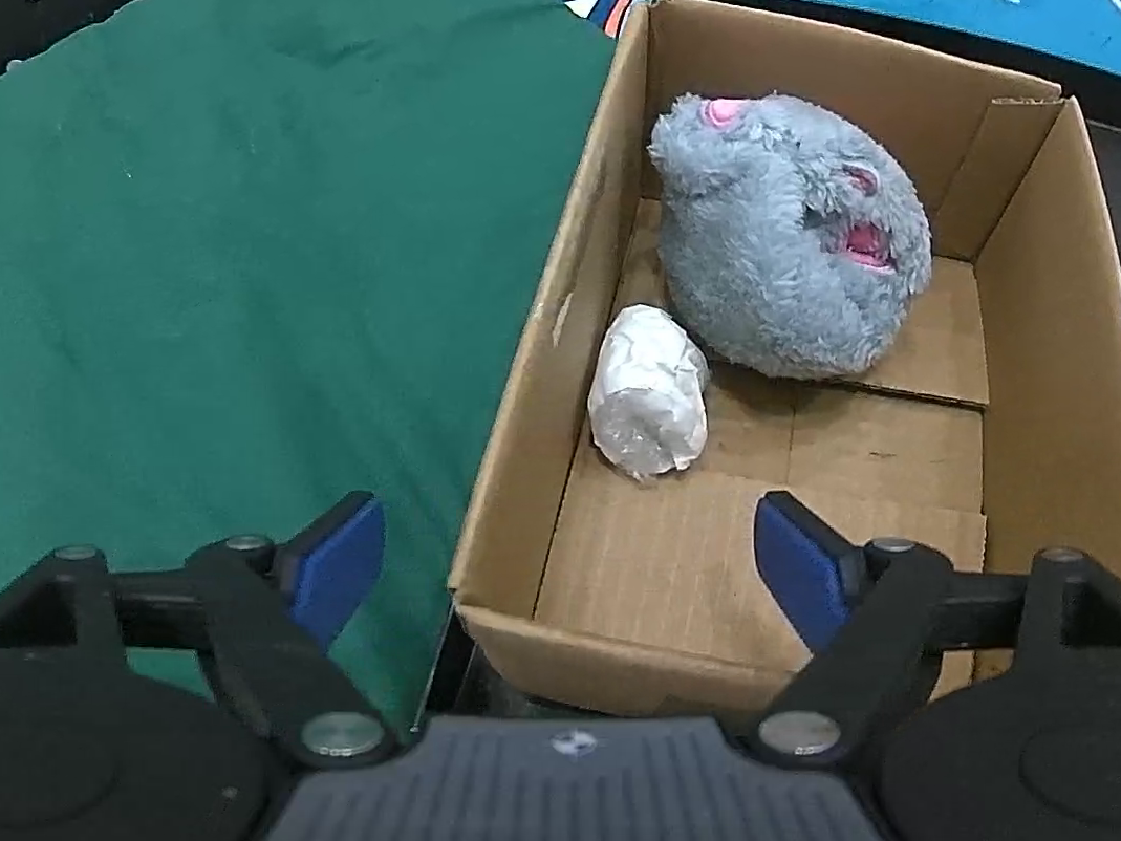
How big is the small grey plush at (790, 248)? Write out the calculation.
Physical size: about 8.1 cm
Edge pixels: (788, 96), (792, 376)
Apparent size = sqrt((792 - 788)^2 + (376 - 96)^2) = 280 px
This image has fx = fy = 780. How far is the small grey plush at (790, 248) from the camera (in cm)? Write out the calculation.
Depth = focal length * physical size / apparent size = 780 * 8.1 / 280 = 22.6 cm
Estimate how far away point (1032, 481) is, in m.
0.195
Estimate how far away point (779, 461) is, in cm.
24.3
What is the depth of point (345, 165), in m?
0.338
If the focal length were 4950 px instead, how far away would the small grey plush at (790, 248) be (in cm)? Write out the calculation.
Depth = focal length * physical size / apparent size = 4950 * 8.1 / 280 = 143.2 cm
